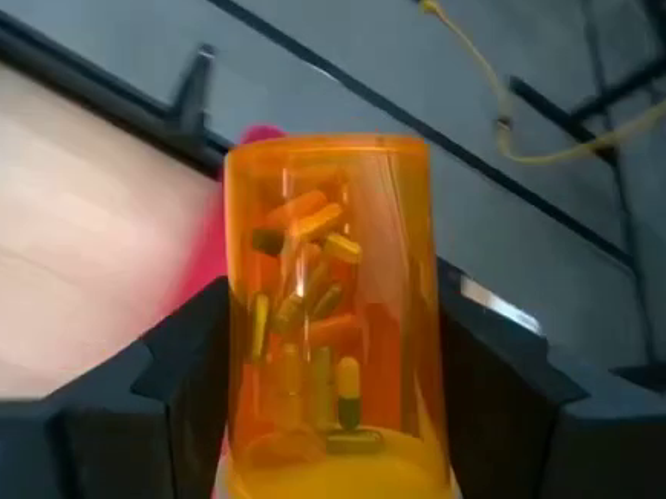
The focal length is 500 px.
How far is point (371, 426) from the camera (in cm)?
7.7
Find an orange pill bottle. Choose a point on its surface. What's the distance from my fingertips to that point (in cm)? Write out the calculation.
Where the fingertips would meet: pixel (323, 307), depth ≈ 10.9 cm
Orange pill bottle: pixel (326, 300), depth ≈ 8.0 cm
Ahead = object depth - fingertip depth = 8.0 - 10.9 = -2.9 cm
Right of the fingertips ≈ -0.2 cm
Down from the fingertips ≈ -0.6 cm
Total distance = sqrt(ahead^2 + right^2 + down^2) = sqrt((-2.9)^2 + (-0.2)^2 + (-0.6)^2) = 3.0 cm
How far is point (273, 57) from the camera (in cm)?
174.5
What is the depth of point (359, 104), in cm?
186.3
